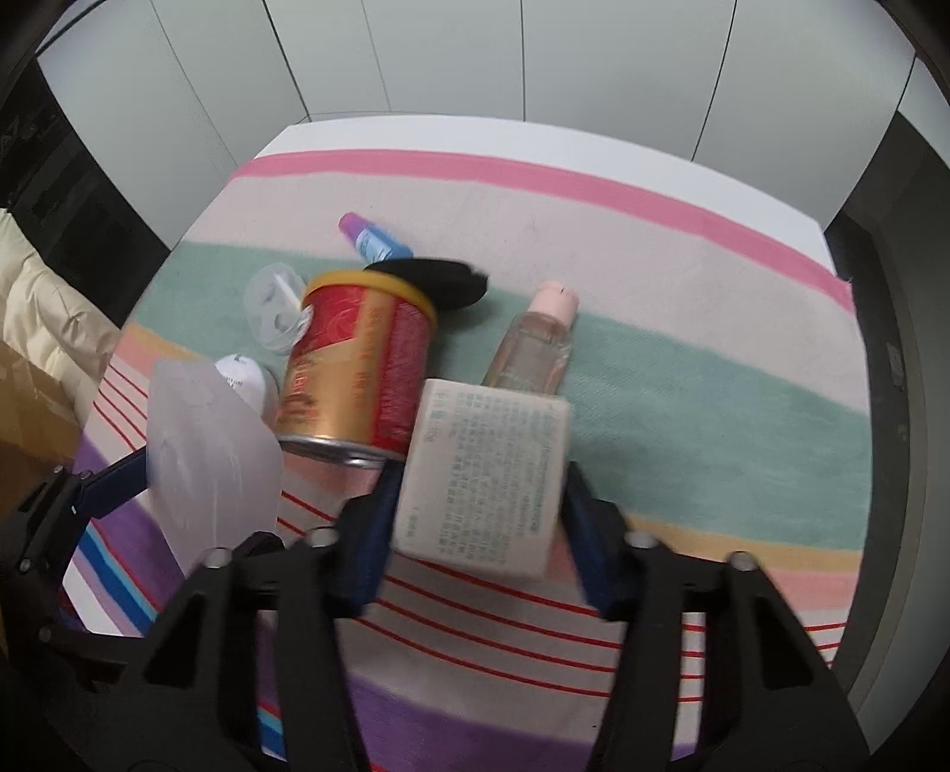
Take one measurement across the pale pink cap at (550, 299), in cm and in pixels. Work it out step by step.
True size ≈ 1.9 cm
Endpoints: (535, 293), (576, 311)
Size in pixels = √((576 − 535)² + (311 − 293)²) = 45 px
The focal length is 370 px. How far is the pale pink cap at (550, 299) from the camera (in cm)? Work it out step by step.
Depth = focal length × true size / size in pixels = 370 × 1.9 / 45 = 15.6 cm
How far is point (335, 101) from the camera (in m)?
0.981
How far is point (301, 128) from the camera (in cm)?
28.7
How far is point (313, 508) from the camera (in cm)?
14.3
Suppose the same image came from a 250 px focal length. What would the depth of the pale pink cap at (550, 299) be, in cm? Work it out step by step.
Depth = focal length × true size / size in pixels = 250 × 1.9 / 45 = 10.6 cm
